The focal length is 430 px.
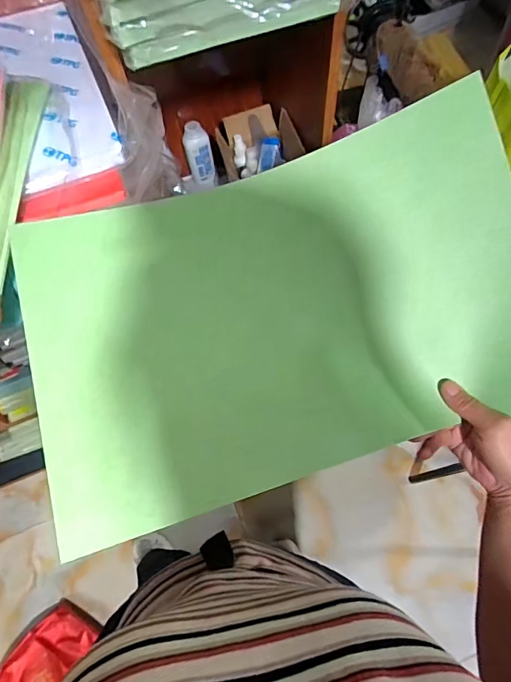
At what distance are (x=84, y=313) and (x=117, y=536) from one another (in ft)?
0.606

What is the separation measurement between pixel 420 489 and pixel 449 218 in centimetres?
113.9

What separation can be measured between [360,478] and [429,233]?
45.35 inches

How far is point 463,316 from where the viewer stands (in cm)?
39.8

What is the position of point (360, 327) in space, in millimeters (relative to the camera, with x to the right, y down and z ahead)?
(102, -13, 413)

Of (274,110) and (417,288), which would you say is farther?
(274,110)

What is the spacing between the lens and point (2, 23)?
1.874 feet

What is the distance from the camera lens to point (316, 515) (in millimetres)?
1301

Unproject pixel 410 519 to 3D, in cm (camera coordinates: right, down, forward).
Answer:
(47.7, 54.9, 130.7)

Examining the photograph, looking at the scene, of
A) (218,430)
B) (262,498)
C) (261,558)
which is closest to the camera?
(218,430)

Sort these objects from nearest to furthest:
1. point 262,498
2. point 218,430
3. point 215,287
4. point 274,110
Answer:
point 218,430 < point 215,287 < point 274,110 < point 262,498

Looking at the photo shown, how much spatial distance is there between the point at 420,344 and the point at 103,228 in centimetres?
32.6

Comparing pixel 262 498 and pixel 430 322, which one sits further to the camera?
pixel 262 498

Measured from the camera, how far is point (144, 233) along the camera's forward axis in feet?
1.370

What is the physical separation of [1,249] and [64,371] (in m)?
0.165

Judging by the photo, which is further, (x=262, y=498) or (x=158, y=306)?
(x=262, y=498)

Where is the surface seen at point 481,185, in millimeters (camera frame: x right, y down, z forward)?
(198, -137, 372)

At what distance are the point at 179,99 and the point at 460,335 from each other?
711mm

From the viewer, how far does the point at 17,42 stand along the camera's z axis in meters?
0.563

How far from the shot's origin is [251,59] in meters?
0.774

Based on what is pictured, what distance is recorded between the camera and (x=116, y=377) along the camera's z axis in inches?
14.41

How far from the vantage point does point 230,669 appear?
0.734 ft

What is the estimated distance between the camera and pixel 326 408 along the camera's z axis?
1.266ft
